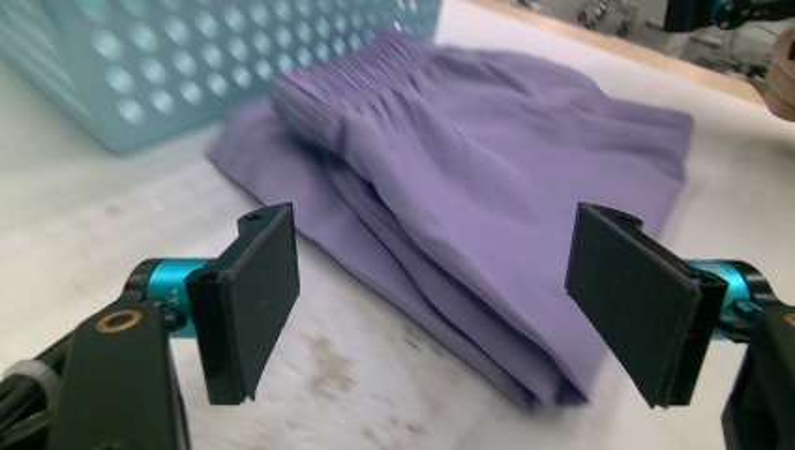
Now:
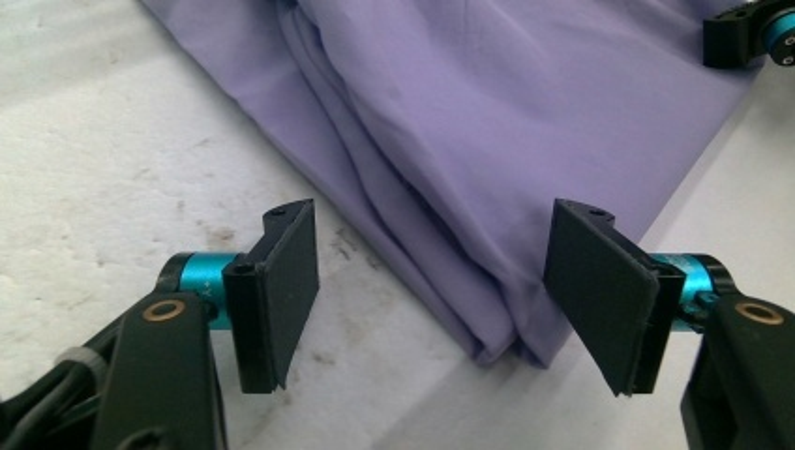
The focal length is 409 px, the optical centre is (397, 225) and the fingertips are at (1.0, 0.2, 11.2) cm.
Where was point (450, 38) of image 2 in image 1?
[462, 177]
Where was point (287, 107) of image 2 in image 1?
[352, 242]
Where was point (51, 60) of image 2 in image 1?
[173, 228]
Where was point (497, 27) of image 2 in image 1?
[491, 166]
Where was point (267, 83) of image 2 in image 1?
[334, 226]
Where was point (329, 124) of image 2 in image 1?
[386, 250]
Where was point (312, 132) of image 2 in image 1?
[376, 258]
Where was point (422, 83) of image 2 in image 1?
[450, 212]
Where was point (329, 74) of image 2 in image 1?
[380, 213]
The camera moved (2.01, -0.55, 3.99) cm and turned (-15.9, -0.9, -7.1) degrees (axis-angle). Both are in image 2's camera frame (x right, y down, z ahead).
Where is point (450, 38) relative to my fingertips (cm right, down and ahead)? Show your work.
In image 1: (462, 177)
Lens distortion: small
With the camera's turn undone = (462, 177) rotated by (15.9, 0.9, 7.1) degrees = (487, 65)
Parallax in x = 487 - 450 = 37 px
Pixels from centre = 487 - 397 = 90 px
Depth = (focal length * move right - pixels from centre * move ahead) / parallax = (409 * 2.01 - 90 * 3.99) / 37 = (822.09 - 359.1) / 37 = 462.99 / 37 = 12.5 cm
Right of the camera = (x - centre x) * depth / focal length = (450 - 397) * 12.5 / 409 = 1.6 cm
Down from the camera = (y - centre y) * depth / focal length = (38 - 225) * 12.5 / 409 = -5.7 cm
From the fingertips = (right, down, depth) - fingertips = (1.6, -5.7, 12.5) - (1.0, 0.2, 11.2) = (0.6, -5.9, 1.3) cm
Is that point where the fingertips would close? no
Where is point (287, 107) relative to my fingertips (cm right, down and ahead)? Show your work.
In image 1: (352, 242)
Lens distortion: small
With the camera's turn undone = (352, 242) rotated by (15.9, 0.9, 7.1) degrees = (363, 121)
Parallax in x = 363 - 287 = 76 px
Pixels from centre = 363 - 397 = -34 px
Depth = (focal length * move right - pixels from centre * move ahead) / parallax = (409 * 2.01 - (-34) * 3.99) / 76 = (822.09 - (-135.66)) / 76 = 957.75 / 76 = 12.6 cm
Right of the camera = (x - centre x) * depth / focal length = (287 - 397) * 12.6 / 409 = -3.4 cm
Down from the camera = (y - centre y) * depth / focal length = (107 - 225) * 12.6 / 409 = -3.6 cm
From the fingertips = (right, down, depth) - fingertips = (-3.4, -3.6, 12.6) - (1.0, 0.2, 11.2) = (-4.4, -3.8, 1.4) cm
Is that point where the fingertips would close? no
